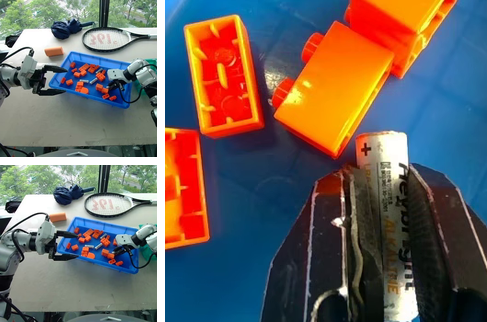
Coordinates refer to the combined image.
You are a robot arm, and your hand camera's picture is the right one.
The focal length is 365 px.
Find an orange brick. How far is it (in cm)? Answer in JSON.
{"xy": [328, 98], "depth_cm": 10.0}
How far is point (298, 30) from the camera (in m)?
0.124
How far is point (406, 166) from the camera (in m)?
0.099
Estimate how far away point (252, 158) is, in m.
0.117
